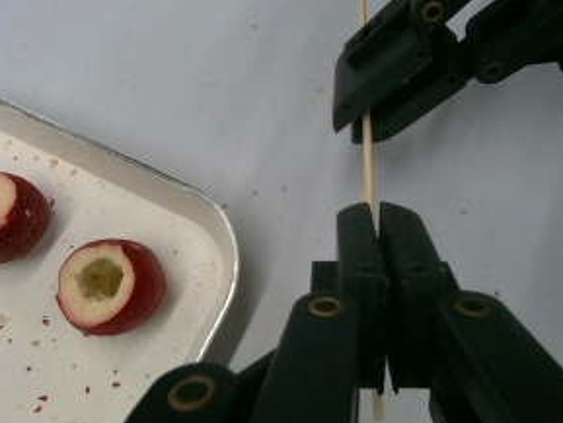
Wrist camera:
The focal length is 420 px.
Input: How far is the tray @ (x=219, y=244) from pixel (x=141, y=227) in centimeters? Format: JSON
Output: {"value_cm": 3.1}
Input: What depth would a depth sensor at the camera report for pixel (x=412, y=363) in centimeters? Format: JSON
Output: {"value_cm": 7.3}
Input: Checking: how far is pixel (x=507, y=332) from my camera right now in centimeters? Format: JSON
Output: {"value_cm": 5.9}
